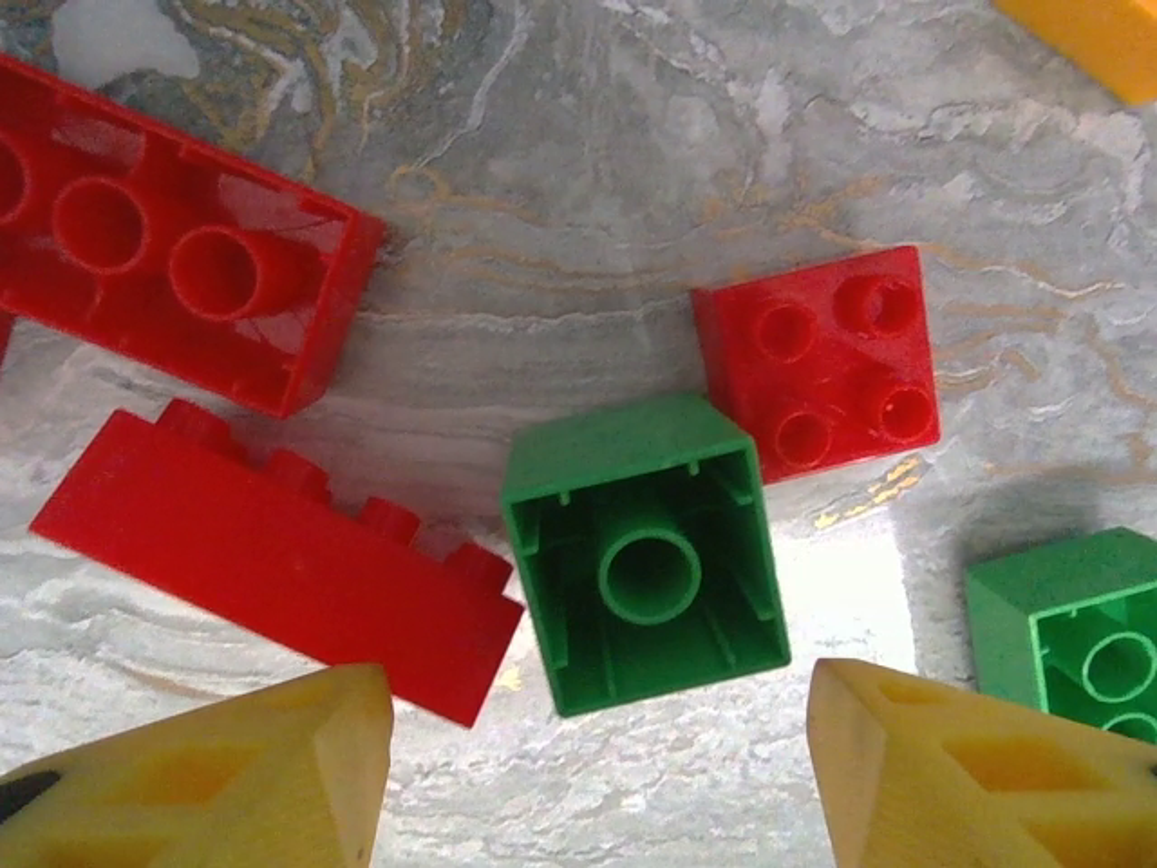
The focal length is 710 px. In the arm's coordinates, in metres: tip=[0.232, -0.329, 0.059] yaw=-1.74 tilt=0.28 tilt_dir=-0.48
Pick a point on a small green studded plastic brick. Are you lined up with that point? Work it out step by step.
Small green studded plastic brick: at (633, 505)
Where the gripper would land: (597, 702)
Gap right in the picture ≈ 0.006 m
Gap up in the picture ≈ 0.024 m
Picture right, in the arm's axes = (cos(yaw), sin(yaw)) = (cos(-1.74), sin(-1.74)) = (-0.168, -0.986)
Picture up, in the arm's axes = (-sin(yaw), cos(yaw)) = (0.986, -0.168)
Move = gap right × picture right + gap up × picture up = 0.006 × (-0.168, -0.986) + 0.024 × (0.986, -0.168) = (0.023, -0.010) m
New position = tip + move = (0.232, -0.329) + (0.023, -0.010) = (0.255, -0.339) m
Distance to move = √(0.023² + (-0.010)²) = 0.025 m
Lined up (within 0.02 m)? 0.025 ≥ 0.02, so no
